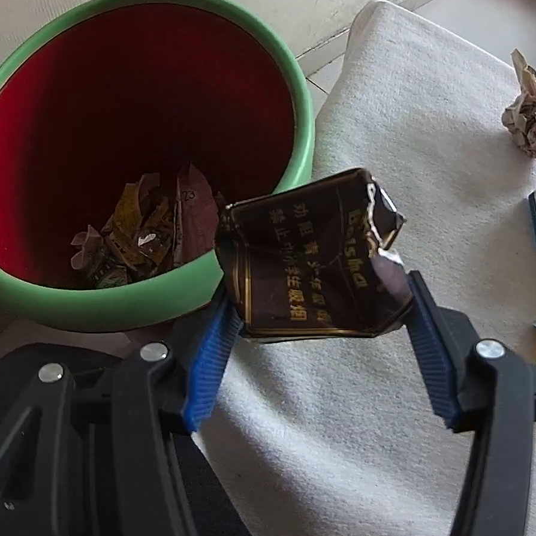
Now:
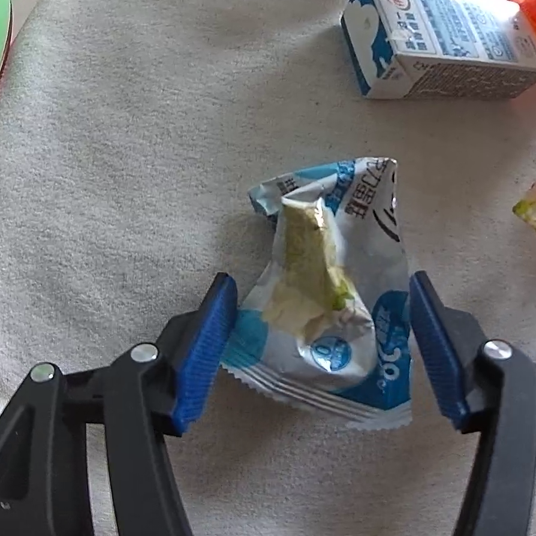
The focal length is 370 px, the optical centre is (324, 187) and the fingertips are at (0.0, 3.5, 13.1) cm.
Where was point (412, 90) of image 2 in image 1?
out of view
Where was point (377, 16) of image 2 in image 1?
out of view
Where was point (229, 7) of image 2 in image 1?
[469, 173]
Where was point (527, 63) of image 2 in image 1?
out of view
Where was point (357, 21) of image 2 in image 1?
out of view
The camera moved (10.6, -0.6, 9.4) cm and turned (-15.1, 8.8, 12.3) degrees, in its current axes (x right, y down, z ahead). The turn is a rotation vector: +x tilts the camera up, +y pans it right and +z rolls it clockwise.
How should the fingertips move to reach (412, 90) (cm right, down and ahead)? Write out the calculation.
Match in image 1: out of view, so can't triangulate
Estimated depth ≈ 17.1 cm
Right of the camera ≈ 4.3 cm
Down from the camera ≈ -4.7 cm
Offset = (right, down, depth) - fingertips = (4.3, -4.7, 17.1) - (0.0, 3.5, 13.1) = (4.3, -8.2, 4.0) cm
Would closing now pinch that exact spot? no
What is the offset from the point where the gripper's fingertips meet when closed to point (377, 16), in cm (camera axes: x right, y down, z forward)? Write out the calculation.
Match in image 1: out of view, so can't triangulate
Estimated depth ≈ 14.7 cm
Right of the camera ≈ 2.3 cm
Down from the camera ≈ -7.4 cm
Offset = (right, down, depth) - fingertips = (2.3, -7.4, 14.7) - (0.0, 3.5, 13.1) = (2.3, -10.9, 1.6) cm
Would closing now pinch that exact spot? no
